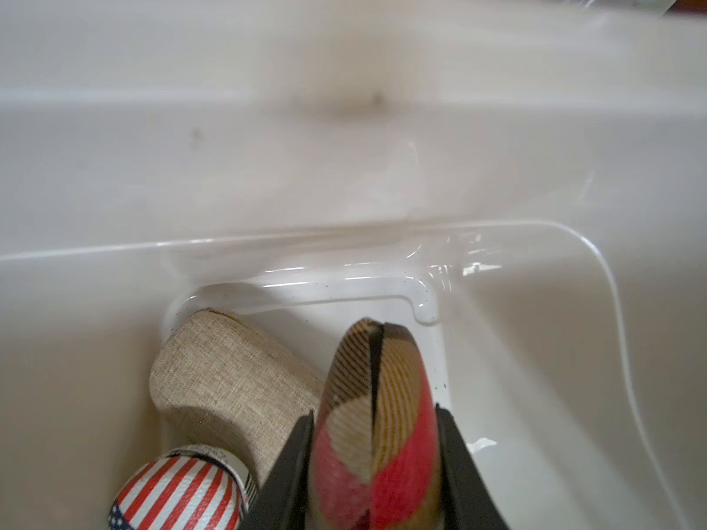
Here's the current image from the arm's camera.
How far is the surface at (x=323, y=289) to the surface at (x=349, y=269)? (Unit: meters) Around 0.021 meters, point to point.
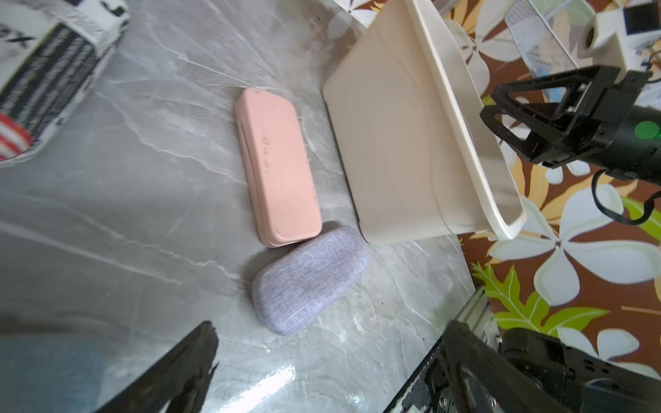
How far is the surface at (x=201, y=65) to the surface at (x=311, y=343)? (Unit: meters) Around 0.302 meters, point to point.
